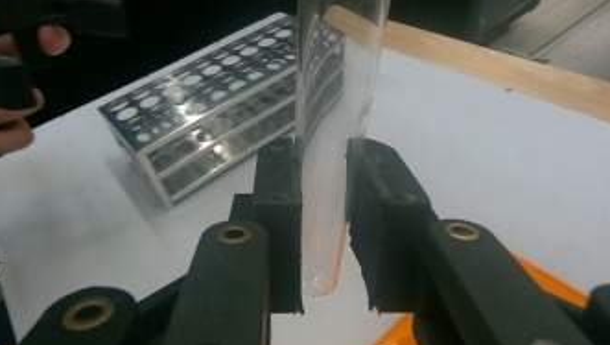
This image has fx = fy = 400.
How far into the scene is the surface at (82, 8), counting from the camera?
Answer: 0.259 metres.
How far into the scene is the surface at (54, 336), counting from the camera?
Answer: 0.052 metres.
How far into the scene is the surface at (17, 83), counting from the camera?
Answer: 0.181 metres.
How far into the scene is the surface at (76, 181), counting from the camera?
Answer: 0.417 metres.
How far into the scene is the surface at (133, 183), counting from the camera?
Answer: 0.403 metres.
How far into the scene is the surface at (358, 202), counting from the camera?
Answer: 0.091 metres.
